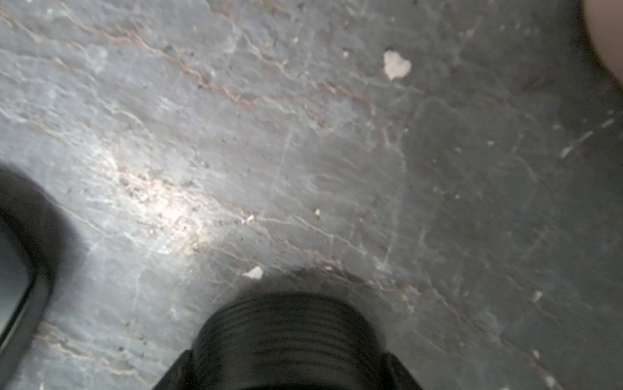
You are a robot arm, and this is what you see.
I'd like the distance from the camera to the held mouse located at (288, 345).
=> It's roughly 7.0 cm from the lens.
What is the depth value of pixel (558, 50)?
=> About 8.5 cm.
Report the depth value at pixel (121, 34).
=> Looks like 7.6 cm.
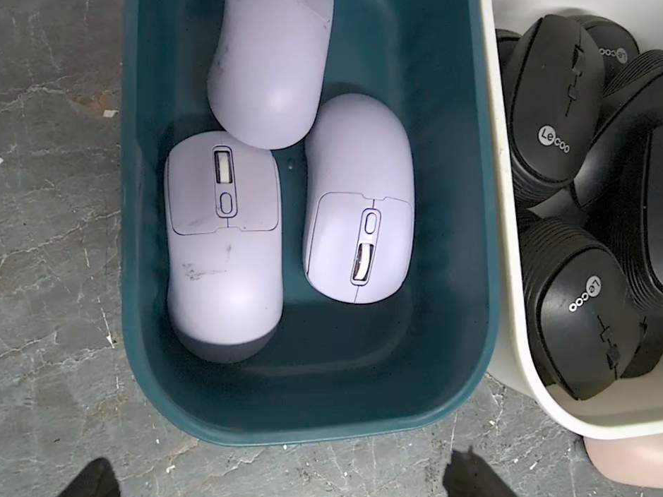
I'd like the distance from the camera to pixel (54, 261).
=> It's roughly 23.1 cm from the lens.
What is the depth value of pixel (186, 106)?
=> About 25.0 cm.
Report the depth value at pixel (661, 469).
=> Looks like 29.1 cm.
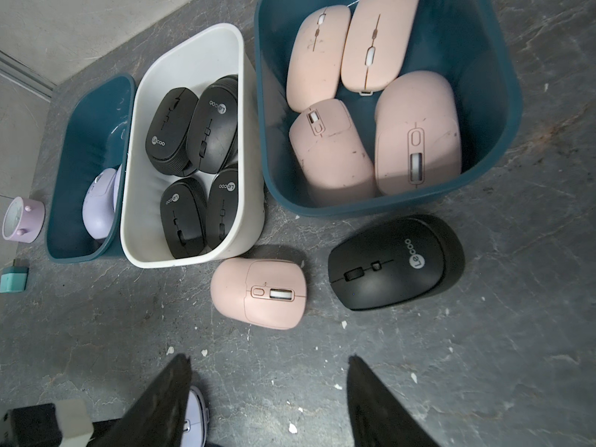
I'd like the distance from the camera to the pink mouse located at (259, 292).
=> It's roughly 22.2 cm from the lens.
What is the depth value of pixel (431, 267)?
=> About 18.6 cm.
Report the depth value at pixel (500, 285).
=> Looks like 19.7 cm.
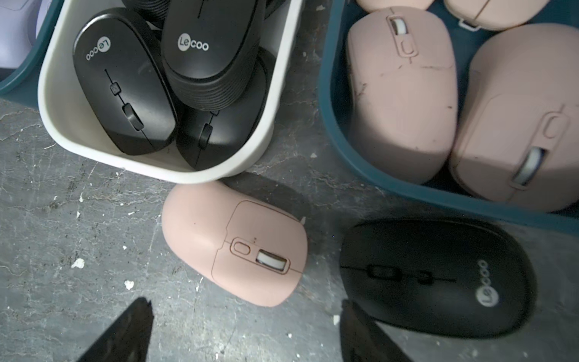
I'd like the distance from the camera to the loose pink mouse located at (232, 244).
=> It's roughly 15.5 cm from the lens.
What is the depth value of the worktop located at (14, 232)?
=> About 20.1 cm.
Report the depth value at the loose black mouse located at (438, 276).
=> Looks like 15.4 cm.
